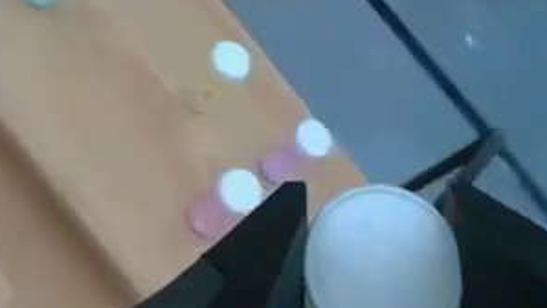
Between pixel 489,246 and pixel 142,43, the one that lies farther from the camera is pixel 142,43.
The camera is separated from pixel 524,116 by 88.8 in.
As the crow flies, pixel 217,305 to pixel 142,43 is 15.3 in.
